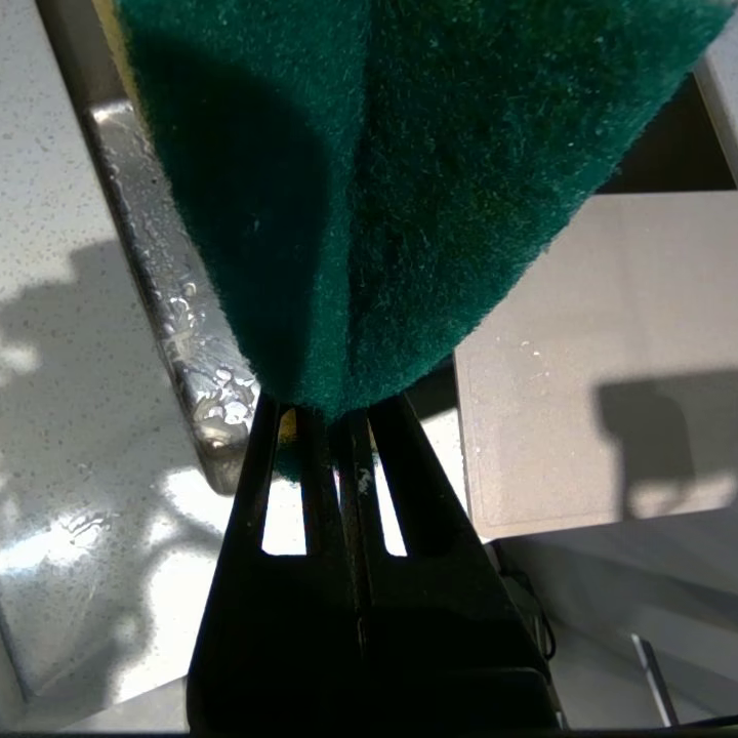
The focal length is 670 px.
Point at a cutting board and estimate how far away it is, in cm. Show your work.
Location: (656, 382)
Endpoints: (644, 195), (686, 512)
Span in pixels = sqrt((686 - 644)^2 + (512 - 195)^2) = 320 px
Real span: about 21.8 cm
Depth = focal length * real span / span in pixels = 670 * 21.8 / 320 = 45.6 cm
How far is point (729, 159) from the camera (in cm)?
49.2
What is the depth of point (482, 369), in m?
0.420
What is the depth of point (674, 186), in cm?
53.8
